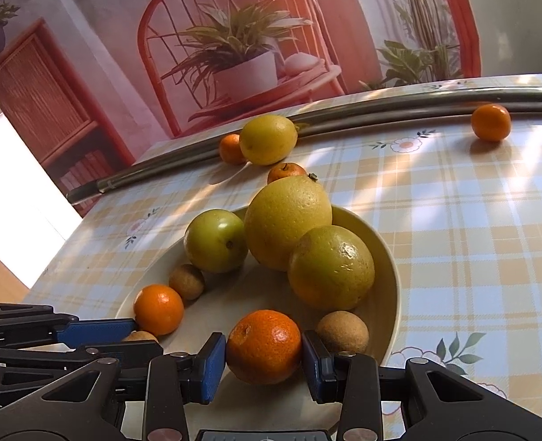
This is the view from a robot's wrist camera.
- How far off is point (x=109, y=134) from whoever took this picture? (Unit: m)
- 0.665m
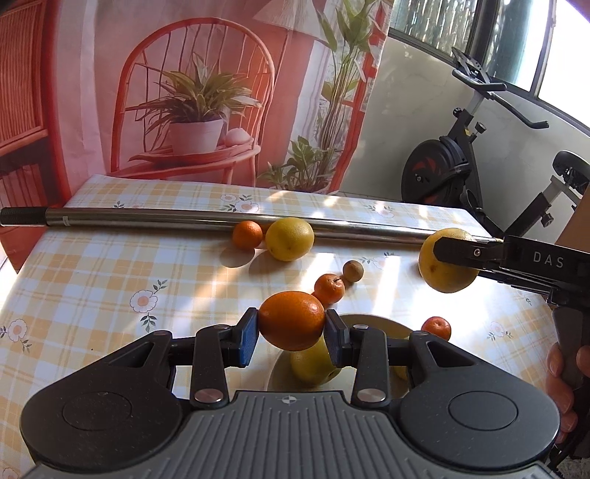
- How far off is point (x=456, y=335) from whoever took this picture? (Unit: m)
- 0.303m
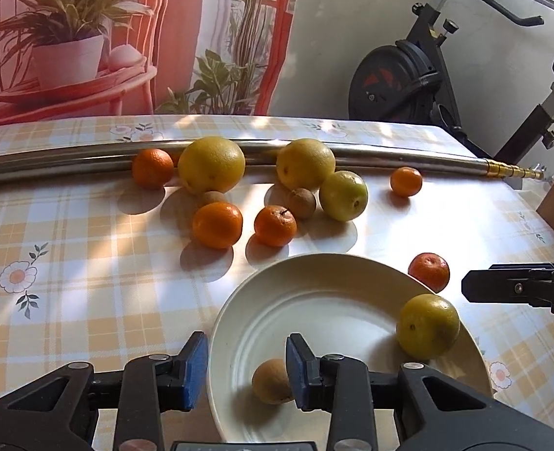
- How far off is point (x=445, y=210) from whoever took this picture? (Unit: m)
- 0.426m
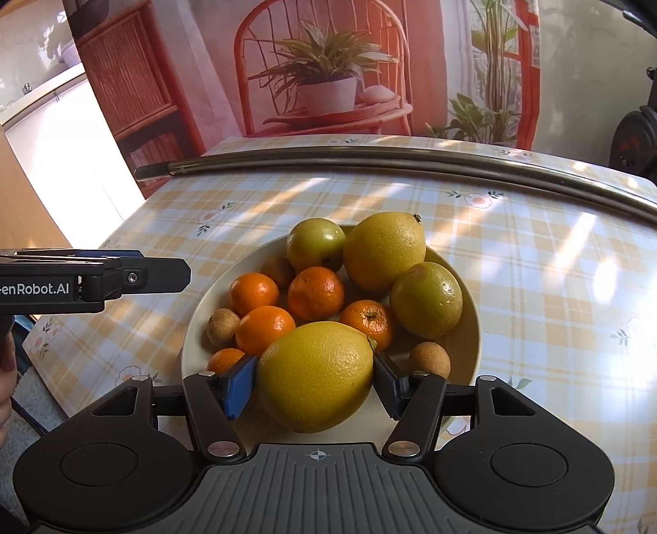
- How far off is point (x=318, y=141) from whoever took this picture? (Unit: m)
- 0.477m
